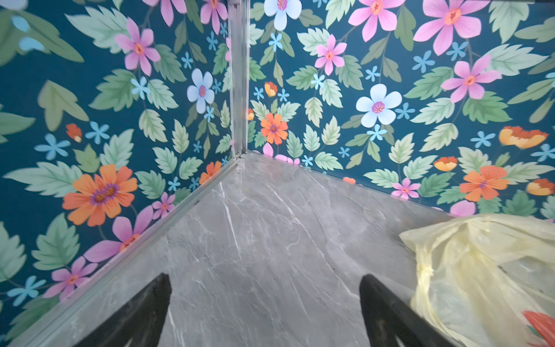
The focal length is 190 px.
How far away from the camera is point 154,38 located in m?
0.323

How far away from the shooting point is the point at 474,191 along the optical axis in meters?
0.432

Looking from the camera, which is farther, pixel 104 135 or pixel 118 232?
pixel 118 232

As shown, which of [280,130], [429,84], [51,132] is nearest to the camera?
[51,132]

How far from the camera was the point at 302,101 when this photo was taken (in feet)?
1.655

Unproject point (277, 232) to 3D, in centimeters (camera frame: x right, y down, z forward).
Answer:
(2.0, 10.1, 36.8)

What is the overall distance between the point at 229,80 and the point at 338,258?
477 millimetres

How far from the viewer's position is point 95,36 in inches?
10.03

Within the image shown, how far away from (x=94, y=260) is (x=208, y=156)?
0.303m

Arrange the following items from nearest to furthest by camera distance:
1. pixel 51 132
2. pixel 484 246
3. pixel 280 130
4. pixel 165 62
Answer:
pixel 51 132 < pixel 484 246 < pixel 165 62 < pixel 280 130

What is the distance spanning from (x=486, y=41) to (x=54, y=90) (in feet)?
2.129

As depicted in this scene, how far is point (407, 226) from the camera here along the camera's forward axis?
404mm

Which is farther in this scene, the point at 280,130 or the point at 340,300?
the point at 280,130

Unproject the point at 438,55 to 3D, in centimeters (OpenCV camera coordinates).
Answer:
(32.3, -20.9, 36.3)

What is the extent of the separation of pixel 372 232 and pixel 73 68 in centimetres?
52.7

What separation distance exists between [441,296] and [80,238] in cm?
55.3

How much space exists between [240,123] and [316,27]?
0.301 meters

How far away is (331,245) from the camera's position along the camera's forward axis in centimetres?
35.4

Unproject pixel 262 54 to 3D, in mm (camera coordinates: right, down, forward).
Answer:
(-10, -287, 493)

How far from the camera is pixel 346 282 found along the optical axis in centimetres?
30.2

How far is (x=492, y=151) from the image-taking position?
39.1cm

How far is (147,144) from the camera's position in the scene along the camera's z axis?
0.363 m

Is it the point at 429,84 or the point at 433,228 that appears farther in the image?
the point at 429,84
